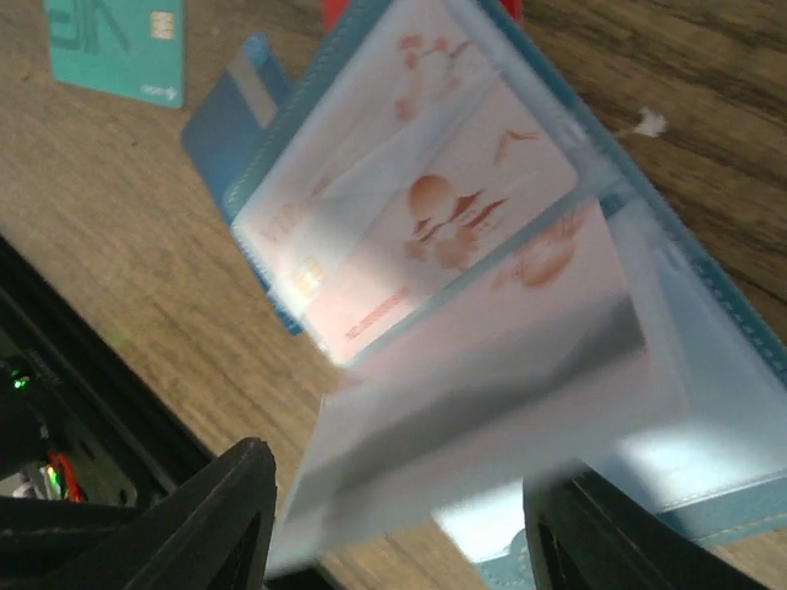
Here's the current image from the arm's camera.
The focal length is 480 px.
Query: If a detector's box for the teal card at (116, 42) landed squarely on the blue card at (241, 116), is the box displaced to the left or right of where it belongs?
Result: right
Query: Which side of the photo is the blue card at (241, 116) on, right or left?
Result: left
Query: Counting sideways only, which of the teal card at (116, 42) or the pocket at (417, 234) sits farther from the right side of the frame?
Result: the teal card
